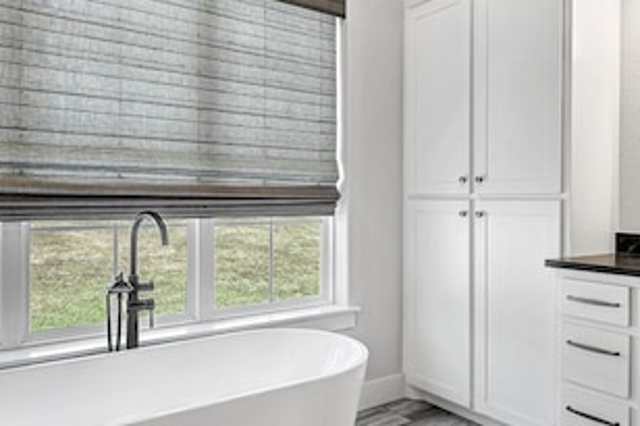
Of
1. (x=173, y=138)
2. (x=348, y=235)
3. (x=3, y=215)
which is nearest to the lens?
(x=3, y=215)

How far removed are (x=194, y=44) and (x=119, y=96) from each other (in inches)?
16.4

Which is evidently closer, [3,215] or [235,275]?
[3,215]

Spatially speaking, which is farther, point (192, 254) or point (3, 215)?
point (192, 254)

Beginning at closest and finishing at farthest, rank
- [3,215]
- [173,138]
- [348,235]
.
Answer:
1. [3,215]
2. [173,138]
3. [348,235]

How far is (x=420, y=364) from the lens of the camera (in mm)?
3062

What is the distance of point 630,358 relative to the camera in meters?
1.96

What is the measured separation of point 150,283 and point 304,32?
1.45m

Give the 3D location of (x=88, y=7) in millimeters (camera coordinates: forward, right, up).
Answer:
(2244, -901, 810)

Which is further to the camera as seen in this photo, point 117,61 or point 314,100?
point 314,100

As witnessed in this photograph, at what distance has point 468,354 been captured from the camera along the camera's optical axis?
9.08 ft

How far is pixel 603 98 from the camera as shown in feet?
7.97

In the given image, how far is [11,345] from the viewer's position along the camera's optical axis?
218 cm

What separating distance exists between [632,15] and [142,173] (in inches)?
89.8

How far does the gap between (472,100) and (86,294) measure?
195 centimetres

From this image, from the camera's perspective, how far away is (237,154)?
8.57ft

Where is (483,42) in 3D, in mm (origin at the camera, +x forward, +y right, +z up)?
(2626, 788, 819)

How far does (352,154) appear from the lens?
2968 millimetres

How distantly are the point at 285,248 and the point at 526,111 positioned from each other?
53.4 inches

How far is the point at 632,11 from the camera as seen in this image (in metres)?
2.46

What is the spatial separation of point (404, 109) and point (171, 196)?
55.8 inches

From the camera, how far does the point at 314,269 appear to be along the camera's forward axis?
9.93ft

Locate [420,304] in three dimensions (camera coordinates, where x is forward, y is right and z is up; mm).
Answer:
(3066, 564, -501)
